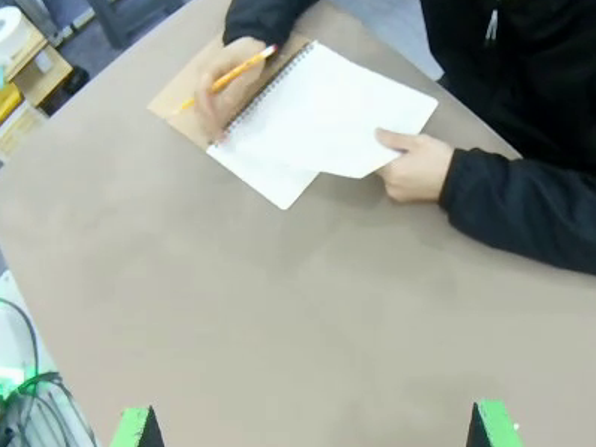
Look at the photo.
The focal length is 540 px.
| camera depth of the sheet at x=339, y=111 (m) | 0.67 |
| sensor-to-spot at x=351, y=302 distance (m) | 0.57 |
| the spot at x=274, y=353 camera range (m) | 0.57 |
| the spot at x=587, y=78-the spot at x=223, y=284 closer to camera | spot at x=587, y=78 |
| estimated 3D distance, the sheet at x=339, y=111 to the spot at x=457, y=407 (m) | 0.38 |
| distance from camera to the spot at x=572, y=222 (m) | 0.49 |
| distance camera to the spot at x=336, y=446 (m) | 0.52 |
